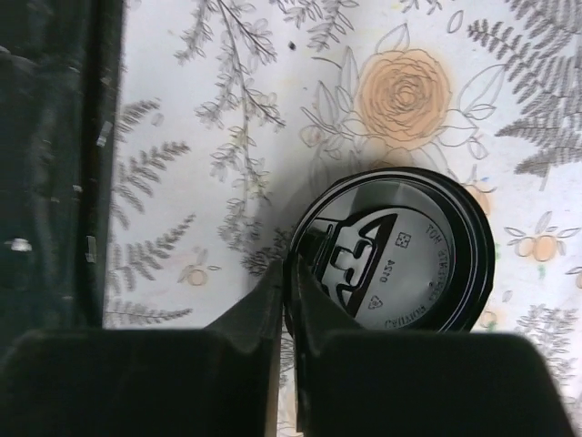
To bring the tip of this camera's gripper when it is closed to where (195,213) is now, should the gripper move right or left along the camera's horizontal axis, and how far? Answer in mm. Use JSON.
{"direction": "left", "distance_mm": 39}

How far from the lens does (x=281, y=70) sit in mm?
142

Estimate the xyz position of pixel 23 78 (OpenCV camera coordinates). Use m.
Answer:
(-0.105, -0.056, 0.138)

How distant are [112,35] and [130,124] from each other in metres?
0.034

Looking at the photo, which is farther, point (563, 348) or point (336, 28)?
point (563, 348)

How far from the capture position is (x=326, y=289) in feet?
0.522

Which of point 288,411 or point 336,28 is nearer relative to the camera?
point 336,28

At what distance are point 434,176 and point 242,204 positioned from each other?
0.081 meters

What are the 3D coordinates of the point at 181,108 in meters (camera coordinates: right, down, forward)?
(-0.044, -0.045, 0.142)

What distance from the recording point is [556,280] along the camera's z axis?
171 millimetres

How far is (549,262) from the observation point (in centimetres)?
16.9

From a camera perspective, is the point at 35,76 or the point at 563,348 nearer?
the point at 35,76

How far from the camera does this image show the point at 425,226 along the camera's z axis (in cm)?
15.6

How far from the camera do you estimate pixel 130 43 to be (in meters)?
0.136

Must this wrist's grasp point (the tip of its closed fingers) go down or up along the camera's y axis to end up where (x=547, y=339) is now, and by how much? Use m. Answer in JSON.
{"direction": "down", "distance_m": 0.040}

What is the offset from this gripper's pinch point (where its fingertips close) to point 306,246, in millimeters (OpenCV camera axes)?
(8, -9, 3)

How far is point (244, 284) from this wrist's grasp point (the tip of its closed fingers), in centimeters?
2.4

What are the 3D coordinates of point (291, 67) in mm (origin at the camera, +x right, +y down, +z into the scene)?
(0, -62, 142)

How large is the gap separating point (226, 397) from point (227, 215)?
11.5cm

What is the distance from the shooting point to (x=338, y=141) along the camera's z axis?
5.89 inches

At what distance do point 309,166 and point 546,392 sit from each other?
127 mm

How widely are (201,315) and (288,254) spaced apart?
0.167ft

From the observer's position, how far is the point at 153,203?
14.9 centimetres

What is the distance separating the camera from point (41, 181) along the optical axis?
0.147 meters

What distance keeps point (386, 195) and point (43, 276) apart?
0.153 m
